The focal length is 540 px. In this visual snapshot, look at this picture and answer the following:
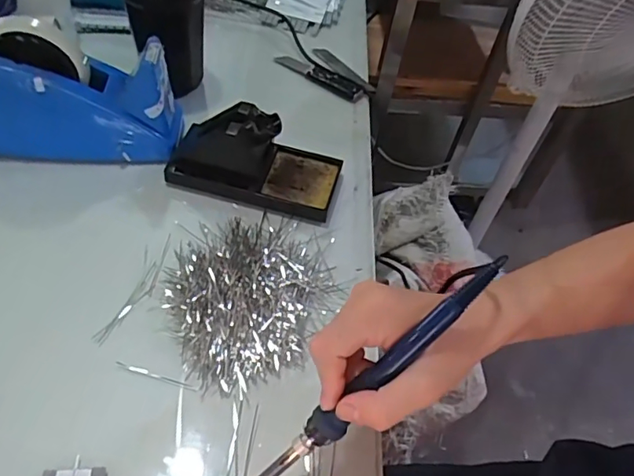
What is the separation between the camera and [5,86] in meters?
0.47

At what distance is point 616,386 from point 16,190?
1437 millimetres

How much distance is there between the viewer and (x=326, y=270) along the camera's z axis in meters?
0.48

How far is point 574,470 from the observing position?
0.51 meters

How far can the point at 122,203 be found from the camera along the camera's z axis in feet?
1.65

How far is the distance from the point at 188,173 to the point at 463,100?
1014 mm

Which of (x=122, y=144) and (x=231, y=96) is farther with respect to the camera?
(x=231, y=96)

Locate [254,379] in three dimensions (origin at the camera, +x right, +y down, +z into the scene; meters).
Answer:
(-0.047, 0.106, 0.405)

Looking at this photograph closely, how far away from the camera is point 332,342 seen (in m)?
0.31

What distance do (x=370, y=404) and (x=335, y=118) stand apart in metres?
0.39

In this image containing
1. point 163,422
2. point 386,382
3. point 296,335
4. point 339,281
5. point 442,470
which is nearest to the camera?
point 386,382

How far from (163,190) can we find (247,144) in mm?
95

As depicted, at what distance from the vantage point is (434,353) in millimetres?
313

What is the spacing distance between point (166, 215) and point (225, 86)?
219 millimetres

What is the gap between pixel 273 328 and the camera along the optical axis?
0.43m

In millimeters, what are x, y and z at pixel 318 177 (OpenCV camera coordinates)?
(1, -60, 536)

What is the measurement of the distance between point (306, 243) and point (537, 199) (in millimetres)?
1407

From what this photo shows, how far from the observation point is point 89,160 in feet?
1.71

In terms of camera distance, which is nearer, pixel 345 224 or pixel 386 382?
pixel 386 382

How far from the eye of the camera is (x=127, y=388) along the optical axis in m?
0.39

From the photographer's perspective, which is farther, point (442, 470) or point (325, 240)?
point (442, 470)

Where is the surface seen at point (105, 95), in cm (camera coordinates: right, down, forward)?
(-19.4, -13.1, 49.4)

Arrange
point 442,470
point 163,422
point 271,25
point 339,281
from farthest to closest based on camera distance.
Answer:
point 271,25 > point 442,470 > point 339,281 > point 163,422
